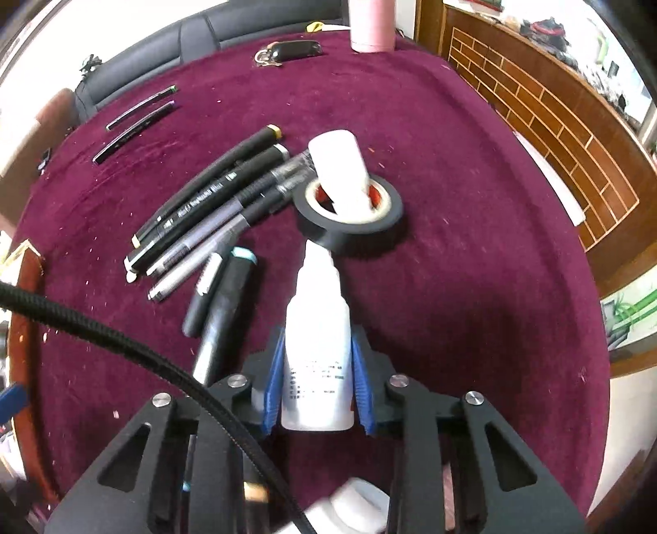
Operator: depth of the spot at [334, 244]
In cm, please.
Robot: 14.6 centimeters.
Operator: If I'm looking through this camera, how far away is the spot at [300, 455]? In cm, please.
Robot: 10.9 centimeters.
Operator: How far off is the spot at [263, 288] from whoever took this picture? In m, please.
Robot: 0.150 meters.
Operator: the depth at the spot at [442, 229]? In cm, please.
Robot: 15.3 centimeters.
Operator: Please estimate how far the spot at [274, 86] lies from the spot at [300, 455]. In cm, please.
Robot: 36.2 centimeters.
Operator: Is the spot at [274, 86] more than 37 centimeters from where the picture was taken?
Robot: No.
